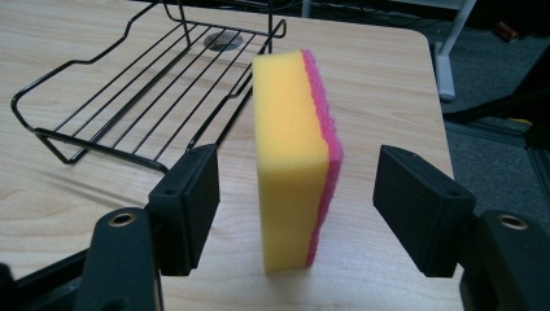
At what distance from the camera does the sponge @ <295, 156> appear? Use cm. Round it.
Depth: 9 cm.
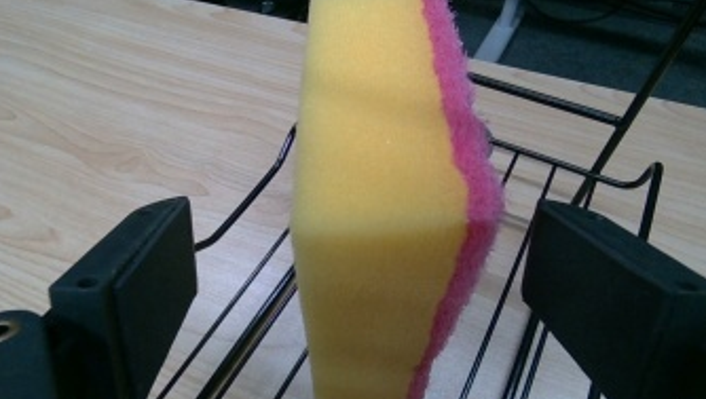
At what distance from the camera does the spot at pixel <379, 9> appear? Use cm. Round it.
Depth: 10 cm.
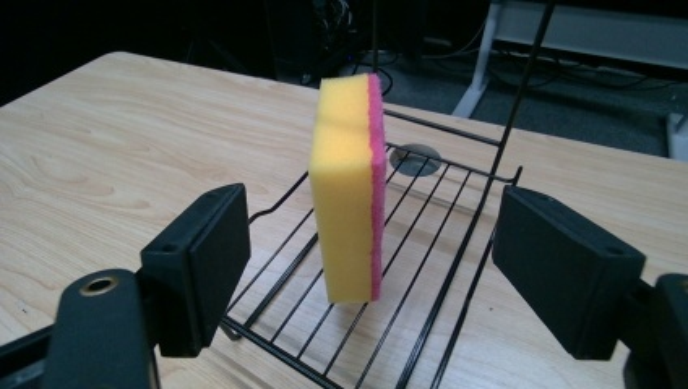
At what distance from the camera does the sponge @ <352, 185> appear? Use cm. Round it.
Depth: 14 cm.
